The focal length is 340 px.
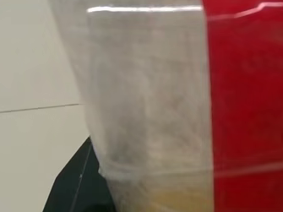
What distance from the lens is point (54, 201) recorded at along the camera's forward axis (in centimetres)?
6.9

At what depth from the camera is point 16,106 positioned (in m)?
0.244

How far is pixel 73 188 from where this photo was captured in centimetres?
6.9

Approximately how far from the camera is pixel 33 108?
0.241m

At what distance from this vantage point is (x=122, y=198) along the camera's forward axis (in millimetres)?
64

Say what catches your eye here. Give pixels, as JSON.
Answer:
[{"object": "bottle", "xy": [241, 87]}]

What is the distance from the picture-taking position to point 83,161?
0.074 meters
